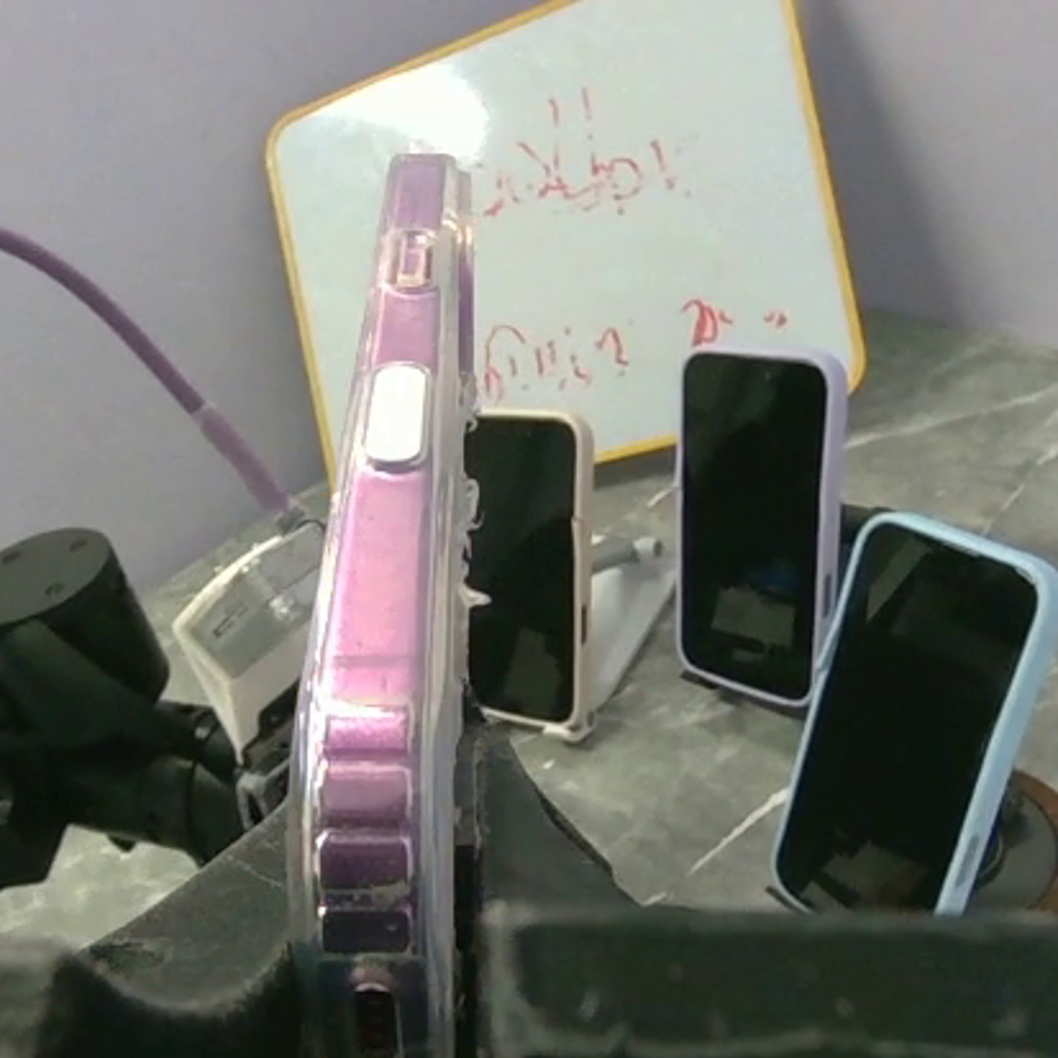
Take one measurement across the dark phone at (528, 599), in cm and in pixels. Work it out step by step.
Real span ≈ 14.5 cm
Endpoints: (526, 418), (530, 718)
Apparent span = √((530 − 526)² + (718 − 418)²) = 300 px
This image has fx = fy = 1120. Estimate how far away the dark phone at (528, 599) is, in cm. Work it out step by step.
Depth = focal length × real span ÷ apparent span = 1120 × 14.5 ÷ 300 = 54.1 cm
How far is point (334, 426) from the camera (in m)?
0.758
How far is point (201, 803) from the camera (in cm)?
40.2
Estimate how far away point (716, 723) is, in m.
0.519
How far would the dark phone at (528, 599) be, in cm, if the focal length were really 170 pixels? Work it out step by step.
Depth = focal length × real span ÷ apparent span = 170 × 14.5 ÷ 300 = 8.2 cm
